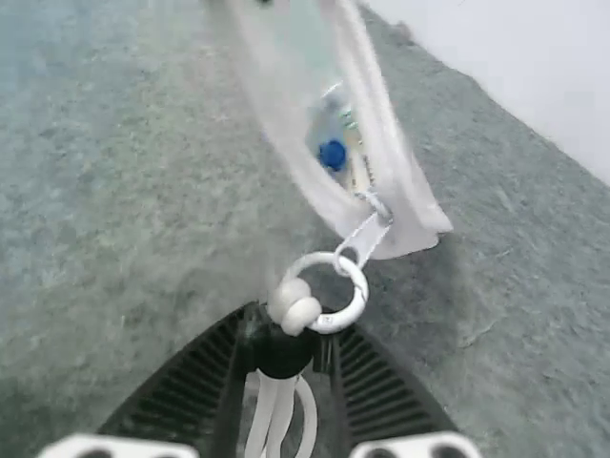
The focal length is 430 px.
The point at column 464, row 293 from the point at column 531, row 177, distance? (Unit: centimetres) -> 14.0
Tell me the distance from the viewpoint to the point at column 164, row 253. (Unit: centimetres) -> 23.4
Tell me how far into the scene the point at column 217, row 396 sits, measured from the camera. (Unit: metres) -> 0.093
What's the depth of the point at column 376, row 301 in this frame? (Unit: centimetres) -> 24.5
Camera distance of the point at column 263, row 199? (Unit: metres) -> 0.269
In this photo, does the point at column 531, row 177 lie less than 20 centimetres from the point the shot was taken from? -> no
